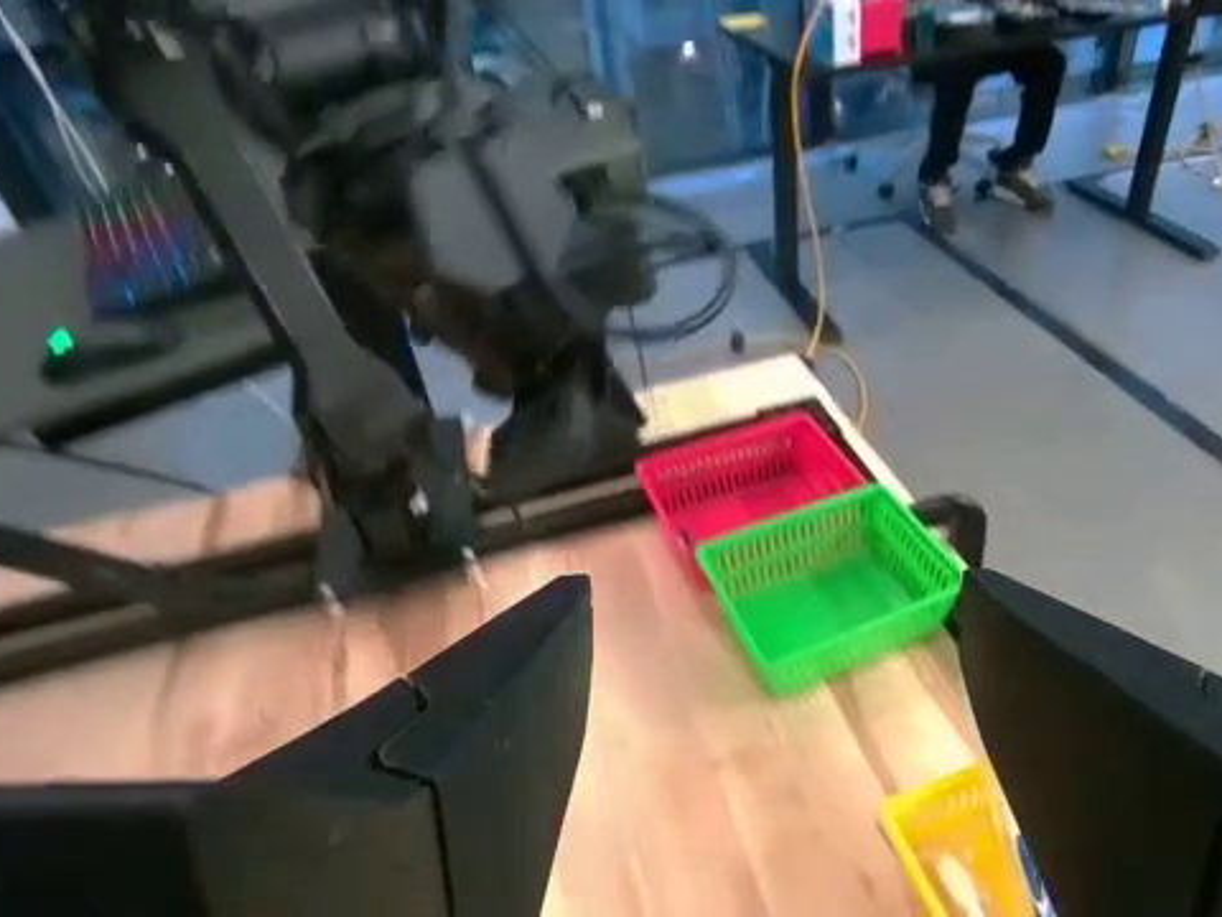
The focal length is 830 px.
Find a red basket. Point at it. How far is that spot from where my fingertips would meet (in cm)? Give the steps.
Where the fingertips would meet: pixel (789, 599), depth ≈ 10.9 cm
Red basket: pixel (772, 467), depth ≈ 70.0 cm
Ahead = object depth - fingertip depth = 70.0 - 10.9 = 59.1 cm
Right of the fingertips ≈ 4.3 cm
Down from the fingertips ≈ -1.1 cm
Straight-line distance = √(ahead² + right² + down²) = √(59.1² + 4.3² + (-1.1)²) = 59.3 cm
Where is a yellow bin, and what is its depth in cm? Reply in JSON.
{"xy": [945, 818], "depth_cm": 42.7}
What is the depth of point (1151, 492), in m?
1.895
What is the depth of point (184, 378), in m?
0.839
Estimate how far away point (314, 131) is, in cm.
32.7
